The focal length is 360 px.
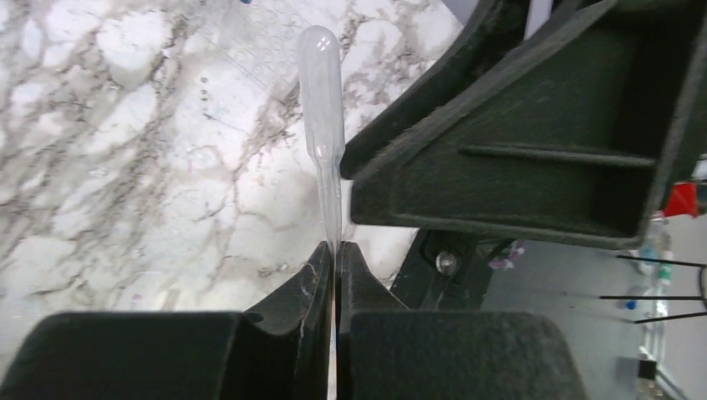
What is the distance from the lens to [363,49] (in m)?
0.440

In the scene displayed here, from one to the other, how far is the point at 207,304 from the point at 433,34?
45.7cm

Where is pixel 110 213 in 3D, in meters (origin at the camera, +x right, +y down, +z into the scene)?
(-0.187, 0.007, 0.271)

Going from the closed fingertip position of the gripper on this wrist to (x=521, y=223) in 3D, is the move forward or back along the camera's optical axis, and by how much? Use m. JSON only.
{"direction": "back", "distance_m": 0.045}

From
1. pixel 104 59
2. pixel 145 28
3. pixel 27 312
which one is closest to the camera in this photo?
pixel 27 312

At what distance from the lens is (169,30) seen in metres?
0.322

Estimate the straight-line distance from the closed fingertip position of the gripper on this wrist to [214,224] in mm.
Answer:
196

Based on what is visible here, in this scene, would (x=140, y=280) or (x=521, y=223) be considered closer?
(x=521, y=223)

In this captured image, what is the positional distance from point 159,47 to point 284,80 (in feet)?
0.377

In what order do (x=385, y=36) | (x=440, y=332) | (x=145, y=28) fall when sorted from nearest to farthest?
(x=440, y=332) → (x=145, y=28) → (x=385, y=36)

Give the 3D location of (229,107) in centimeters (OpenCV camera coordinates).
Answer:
(-11.9, -9.1, 33.7)

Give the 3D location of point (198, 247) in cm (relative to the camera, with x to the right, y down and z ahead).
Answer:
(-13.2, 3.5, 29.8)

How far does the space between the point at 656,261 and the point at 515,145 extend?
704 mm

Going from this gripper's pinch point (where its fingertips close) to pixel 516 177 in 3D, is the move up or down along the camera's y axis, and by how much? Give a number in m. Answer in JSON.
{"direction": "up", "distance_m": 0.027}

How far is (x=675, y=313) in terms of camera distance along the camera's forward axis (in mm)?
669

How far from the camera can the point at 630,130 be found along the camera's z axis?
9.6 cm

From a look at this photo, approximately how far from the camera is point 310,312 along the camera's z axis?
77 mm

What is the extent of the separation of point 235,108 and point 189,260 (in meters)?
0.145

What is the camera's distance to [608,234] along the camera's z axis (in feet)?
0.329

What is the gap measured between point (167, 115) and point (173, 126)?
0.011 m

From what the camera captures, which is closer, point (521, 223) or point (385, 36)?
point (521, 223)

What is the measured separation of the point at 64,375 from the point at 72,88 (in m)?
0.328

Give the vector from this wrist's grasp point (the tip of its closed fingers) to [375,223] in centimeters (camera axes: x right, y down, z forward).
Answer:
(1.3, -1.3, -4.5)

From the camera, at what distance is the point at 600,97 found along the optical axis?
3.81 inches

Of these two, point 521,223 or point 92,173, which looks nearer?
point 521,223

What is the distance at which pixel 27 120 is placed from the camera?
0.257 metres

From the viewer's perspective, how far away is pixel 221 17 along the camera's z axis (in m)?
0.351
